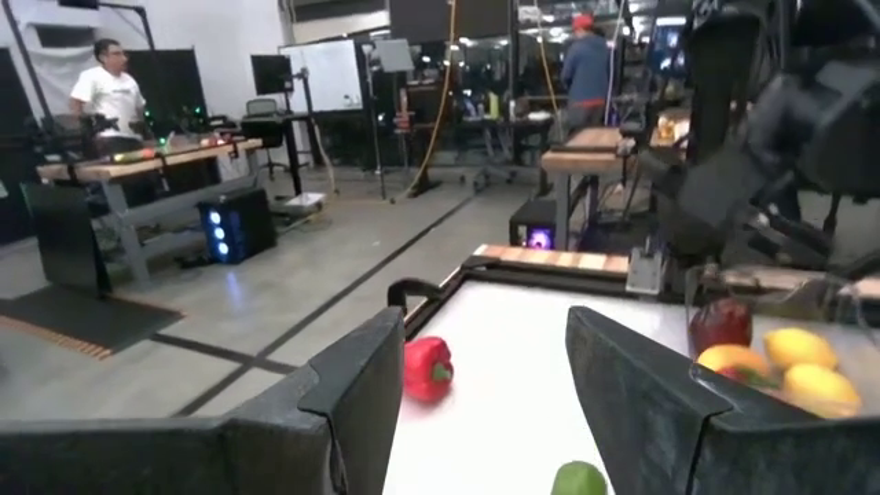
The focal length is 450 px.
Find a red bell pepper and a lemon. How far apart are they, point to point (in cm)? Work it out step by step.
Red bell pepper: pixel (429, 371), depth ≈ 51.0 cm
Lemon: pixel (795, 345), depth ≈ 49.4 cm
Gap in the image plane ≈ 41.2 cm
Depth gap = 51.0 - 49.4 = 1.6 cm
Straight-line distance = sqrt(gap in the image plane^2 + depth gap^2) = sqrt(41.2^2 + 1.6^2) = 41.2 cm
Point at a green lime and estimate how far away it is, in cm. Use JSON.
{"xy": [582, 472], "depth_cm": 36.2}
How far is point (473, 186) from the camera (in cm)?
474.2
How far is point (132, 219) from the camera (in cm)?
280.7
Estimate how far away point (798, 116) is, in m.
0.343
